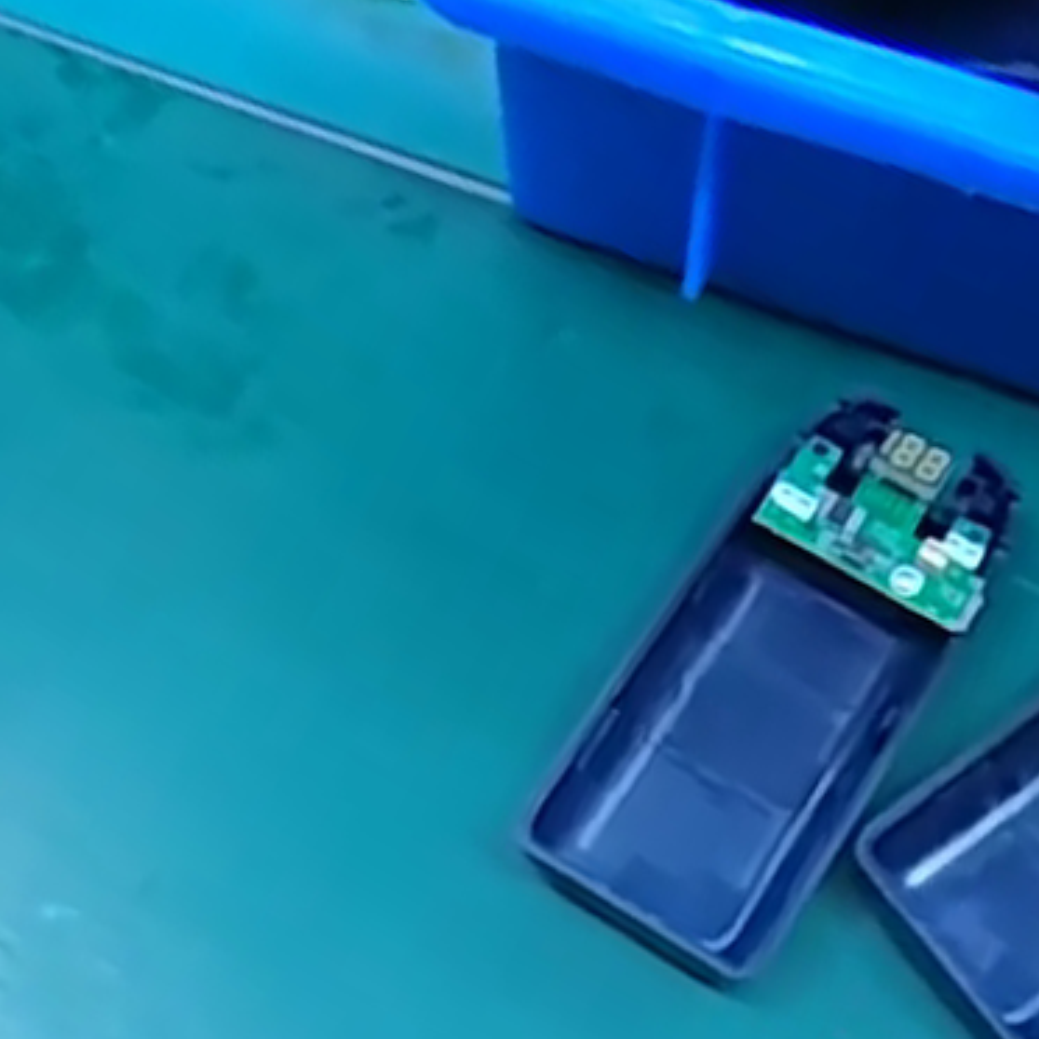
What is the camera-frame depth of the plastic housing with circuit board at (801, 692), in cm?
30.3
